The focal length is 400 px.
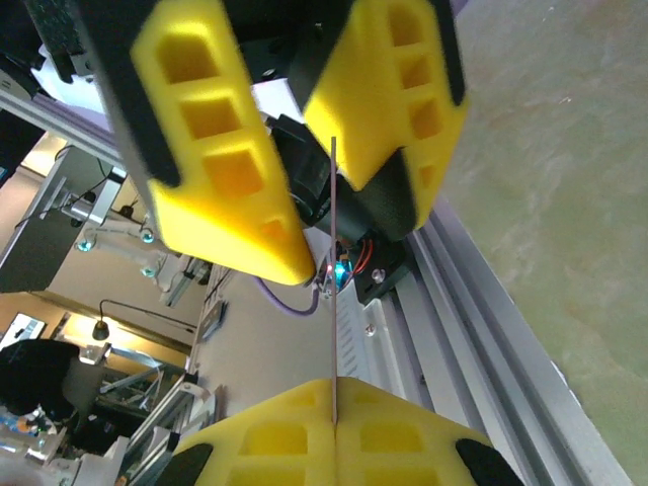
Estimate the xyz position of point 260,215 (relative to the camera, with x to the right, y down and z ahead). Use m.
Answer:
(-0.014, -0.006, 0.081)

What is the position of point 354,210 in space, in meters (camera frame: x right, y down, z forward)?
(0.028, -0.034, 0.401)

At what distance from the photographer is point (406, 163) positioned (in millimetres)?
100

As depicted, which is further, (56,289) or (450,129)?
(56,289)

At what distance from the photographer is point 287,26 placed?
0.126 metres

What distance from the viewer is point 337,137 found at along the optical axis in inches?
4.92

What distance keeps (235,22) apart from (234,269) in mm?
800

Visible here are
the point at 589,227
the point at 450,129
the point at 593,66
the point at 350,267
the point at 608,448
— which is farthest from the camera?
the point at 350,267

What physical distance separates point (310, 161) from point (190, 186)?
0.959 ft

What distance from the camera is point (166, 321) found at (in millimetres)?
3380

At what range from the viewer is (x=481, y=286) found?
27.9 centimetres

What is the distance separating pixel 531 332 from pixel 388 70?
0.193 m

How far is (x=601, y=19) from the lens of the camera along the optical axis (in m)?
0.297

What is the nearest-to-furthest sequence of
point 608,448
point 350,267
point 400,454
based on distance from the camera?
point 400,454
point 608,448
point 350,267

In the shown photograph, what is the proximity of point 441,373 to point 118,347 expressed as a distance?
11.869ft

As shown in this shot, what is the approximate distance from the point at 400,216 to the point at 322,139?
0.043 metres

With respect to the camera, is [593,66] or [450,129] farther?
[593,66]

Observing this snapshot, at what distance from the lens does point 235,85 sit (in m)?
0.078

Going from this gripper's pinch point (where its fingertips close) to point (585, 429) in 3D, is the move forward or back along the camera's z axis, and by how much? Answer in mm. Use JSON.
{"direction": "forward", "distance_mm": 90}

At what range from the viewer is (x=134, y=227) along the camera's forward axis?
123.5 centimetres

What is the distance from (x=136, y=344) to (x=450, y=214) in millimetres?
3573

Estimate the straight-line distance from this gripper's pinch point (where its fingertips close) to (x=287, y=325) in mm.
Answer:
428

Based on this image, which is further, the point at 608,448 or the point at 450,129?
the point at 608,448

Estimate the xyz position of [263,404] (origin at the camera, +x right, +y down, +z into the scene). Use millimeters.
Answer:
(-13, 32, 78)

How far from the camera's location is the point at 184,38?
2.96 inches

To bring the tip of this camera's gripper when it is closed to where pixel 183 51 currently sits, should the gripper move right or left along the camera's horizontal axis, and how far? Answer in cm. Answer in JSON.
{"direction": "left", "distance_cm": 3.0}

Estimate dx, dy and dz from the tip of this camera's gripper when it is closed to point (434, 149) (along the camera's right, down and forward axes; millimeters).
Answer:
(26, -61, 10)
